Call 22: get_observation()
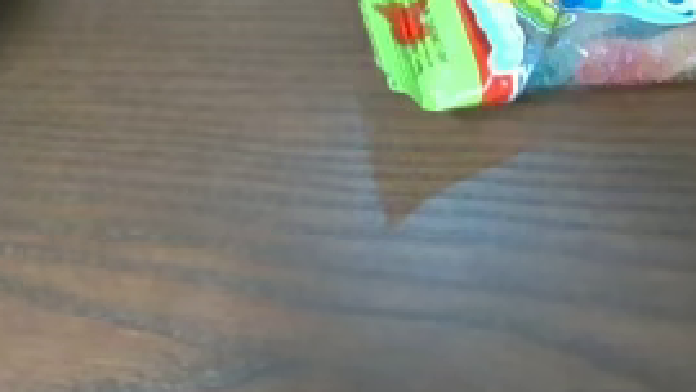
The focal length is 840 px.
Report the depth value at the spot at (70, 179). 224 mm
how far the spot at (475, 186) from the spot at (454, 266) 23 mm
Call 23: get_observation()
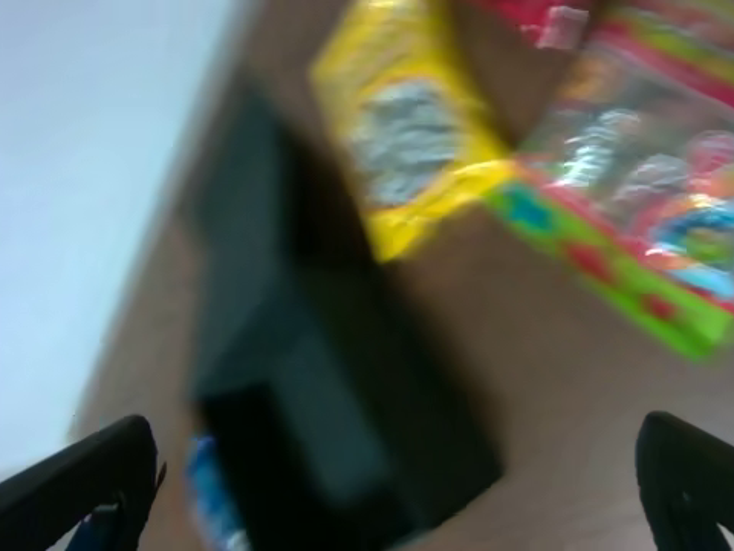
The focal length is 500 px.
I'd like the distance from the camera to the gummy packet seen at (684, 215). 210 mm
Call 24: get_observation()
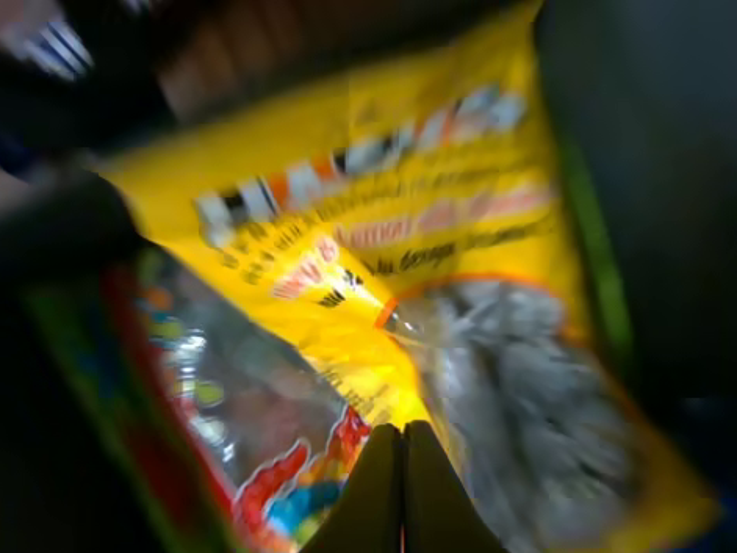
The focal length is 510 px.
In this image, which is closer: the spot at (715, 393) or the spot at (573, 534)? the spot at (573, 534)
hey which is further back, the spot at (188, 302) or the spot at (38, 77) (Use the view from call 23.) the spot at (188, 302)
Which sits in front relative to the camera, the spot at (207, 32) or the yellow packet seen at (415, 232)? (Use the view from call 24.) the yellow packet seen at (415, 232)
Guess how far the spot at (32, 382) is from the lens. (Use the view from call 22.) 196 mm
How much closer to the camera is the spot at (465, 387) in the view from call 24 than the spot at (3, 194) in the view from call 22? 83 mm
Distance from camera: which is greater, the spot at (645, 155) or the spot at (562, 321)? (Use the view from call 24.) the spot at (645, 155)
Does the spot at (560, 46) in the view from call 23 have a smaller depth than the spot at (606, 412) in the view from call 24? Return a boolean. false
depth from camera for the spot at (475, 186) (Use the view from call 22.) 214 mm
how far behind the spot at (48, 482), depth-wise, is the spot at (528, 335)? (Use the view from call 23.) 220 mm
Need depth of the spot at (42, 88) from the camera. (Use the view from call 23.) 479 mm
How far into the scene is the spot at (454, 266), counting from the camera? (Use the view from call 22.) 204 mm
